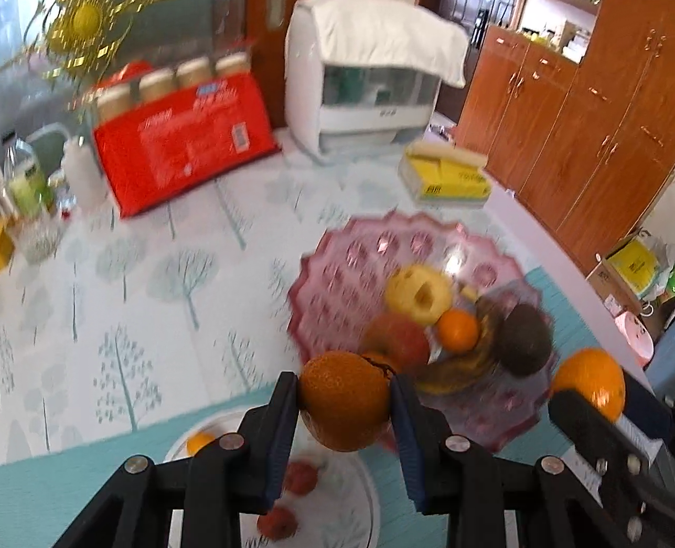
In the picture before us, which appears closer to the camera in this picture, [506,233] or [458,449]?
[458,449]

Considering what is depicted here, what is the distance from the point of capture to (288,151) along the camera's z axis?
565 millimetres

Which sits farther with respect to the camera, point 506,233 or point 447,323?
point 506,233

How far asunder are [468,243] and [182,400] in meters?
0.361

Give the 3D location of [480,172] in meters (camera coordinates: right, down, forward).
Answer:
(0.244, -0.180, 0.500)

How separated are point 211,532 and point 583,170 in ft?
6.434

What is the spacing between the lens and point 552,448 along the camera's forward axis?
263 mm

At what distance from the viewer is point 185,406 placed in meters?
0.267

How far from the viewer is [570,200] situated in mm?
1449

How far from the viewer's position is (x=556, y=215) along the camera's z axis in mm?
1575

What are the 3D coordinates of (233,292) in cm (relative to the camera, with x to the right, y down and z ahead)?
(-12.0, 2.1, 35.8)

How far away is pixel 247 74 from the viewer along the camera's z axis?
0.435 meters

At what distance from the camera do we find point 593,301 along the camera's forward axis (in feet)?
1.357

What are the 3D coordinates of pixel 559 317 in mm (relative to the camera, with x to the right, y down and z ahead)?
(321, 55, 384)

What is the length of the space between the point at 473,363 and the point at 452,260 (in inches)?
5.34

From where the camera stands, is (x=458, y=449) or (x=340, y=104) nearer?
(x=458, y=449)

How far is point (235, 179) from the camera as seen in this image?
1.632ft

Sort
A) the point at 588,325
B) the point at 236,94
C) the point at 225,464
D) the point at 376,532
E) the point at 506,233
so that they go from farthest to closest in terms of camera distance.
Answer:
the point at 506,233 > the point at 236,94 > the point at 588,325 > the point at 376,532 > the point at 225,464

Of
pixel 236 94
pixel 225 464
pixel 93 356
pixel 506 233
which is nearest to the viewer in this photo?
pixel 225 464

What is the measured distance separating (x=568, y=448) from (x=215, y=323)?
0.434m

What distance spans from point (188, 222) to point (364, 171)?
0.992ft

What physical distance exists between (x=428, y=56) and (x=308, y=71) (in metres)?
0.190

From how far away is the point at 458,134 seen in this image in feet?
6.862
